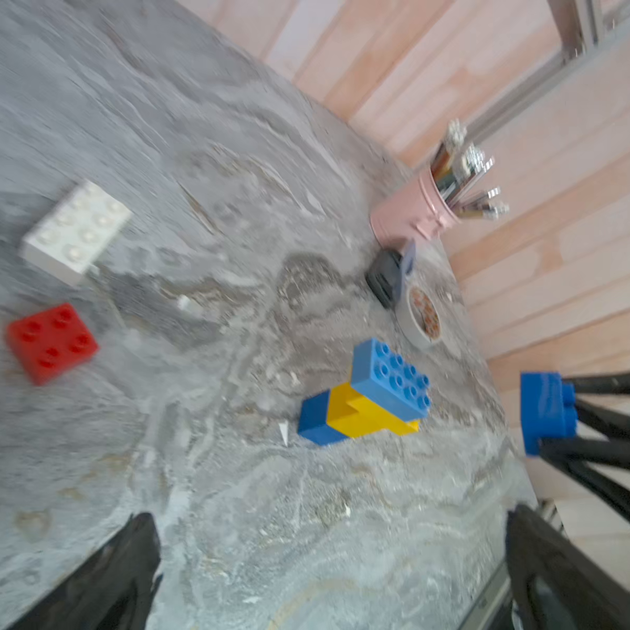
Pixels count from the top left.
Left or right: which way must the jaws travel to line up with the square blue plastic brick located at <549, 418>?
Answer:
right
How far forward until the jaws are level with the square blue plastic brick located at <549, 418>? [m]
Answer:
0.074
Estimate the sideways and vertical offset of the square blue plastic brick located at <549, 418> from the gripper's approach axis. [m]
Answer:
right by 0.109, then down by 0.032
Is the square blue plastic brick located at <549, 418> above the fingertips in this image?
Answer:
yes
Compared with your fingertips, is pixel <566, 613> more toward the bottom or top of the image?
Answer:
bottom
